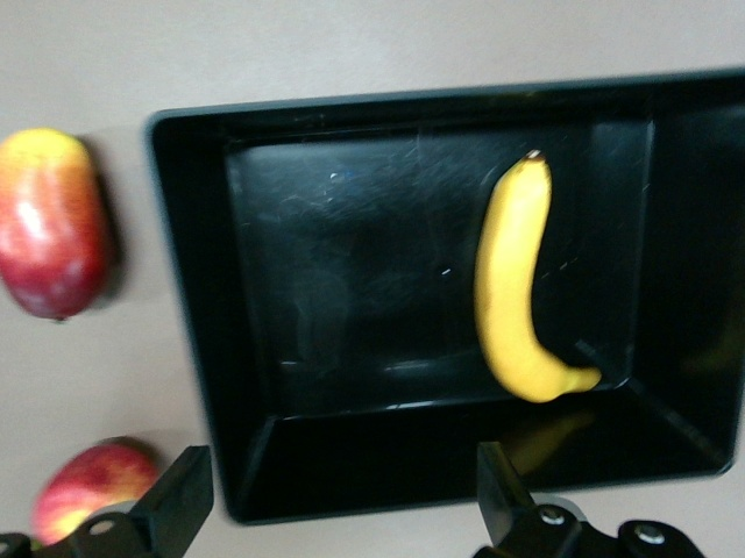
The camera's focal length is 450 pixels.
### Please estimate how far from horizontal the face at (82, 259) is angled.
~49°

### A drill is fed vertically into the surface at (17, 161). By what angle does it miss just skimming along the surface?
~65°

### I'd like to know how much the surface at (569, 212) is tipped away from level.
~0°

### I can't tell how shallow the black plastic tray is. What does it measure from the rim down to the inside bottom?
~0.09 meters

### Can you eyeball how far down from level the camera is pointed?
~74°

